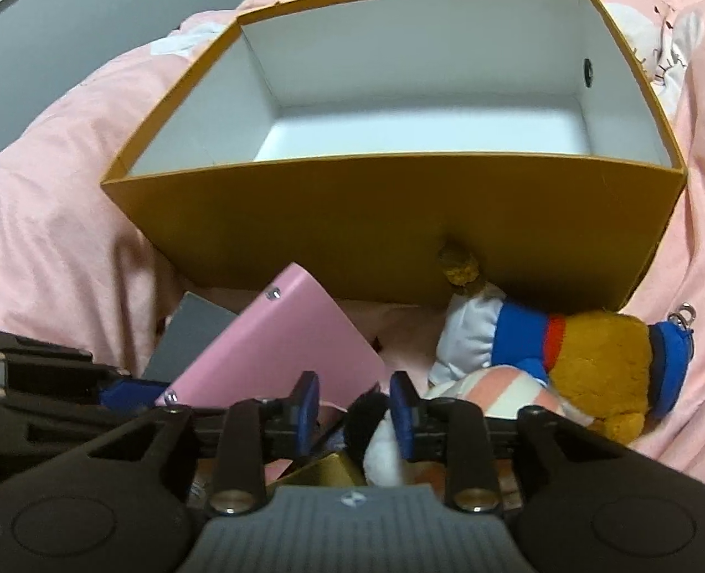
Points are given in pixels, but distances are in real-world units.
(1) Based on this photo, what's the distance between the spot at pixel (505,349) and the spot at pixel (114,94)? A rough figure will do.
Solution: 34 cm
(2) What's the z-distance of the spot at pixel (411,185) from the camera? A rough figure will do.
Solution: 15 cm
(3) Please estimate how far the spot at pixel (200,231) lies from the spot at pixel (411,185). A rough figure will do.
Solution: 13 cm
